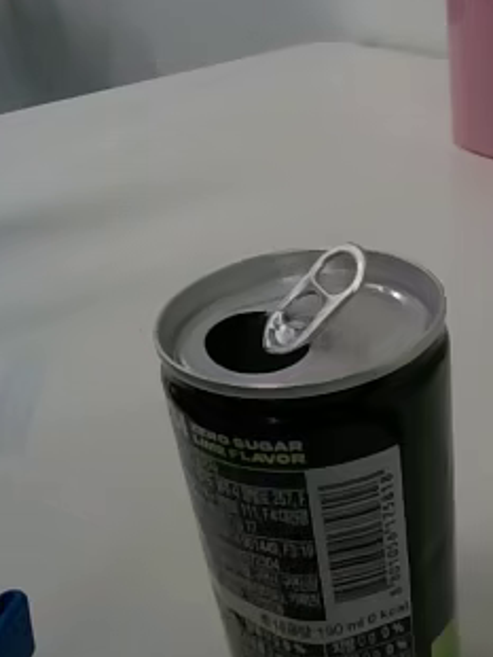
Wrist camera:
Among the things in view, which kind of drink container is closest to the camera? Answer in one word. Can
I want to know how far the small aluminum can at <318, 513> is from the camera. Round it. 14 cm
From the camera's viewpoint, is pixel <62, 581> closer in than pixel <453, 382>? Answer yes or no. Yes
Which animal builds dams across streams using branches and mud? Beavers build dams across streams using branches and mud.
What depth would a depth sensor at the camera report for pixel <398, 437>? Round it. 13 cm
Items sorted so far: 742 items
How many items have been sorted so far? 742 items
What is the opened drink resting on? The opened drink is resting on a white table.
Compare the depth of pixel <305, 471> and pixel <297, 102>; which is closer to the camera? Pixel <305, 471>
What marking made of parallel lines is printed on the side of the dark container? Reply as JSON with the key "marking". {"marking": "barcode"}
